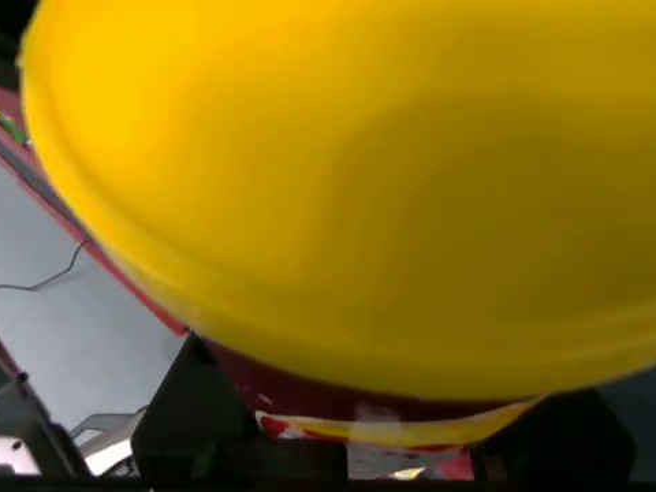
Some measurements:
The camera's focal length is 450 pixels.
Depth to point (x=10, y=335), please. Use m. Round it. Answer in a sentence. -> From the lens, point (x=10, y=335) is about 1.3 m away.
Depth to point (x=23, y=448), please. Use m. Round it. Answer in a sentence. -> From the lens, point (x=23, y=448) is about 0.4 m away.
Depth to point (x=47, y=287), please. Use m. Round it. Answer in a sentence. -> From the lens, point (x=47, y=287) is about 1.4 m away.
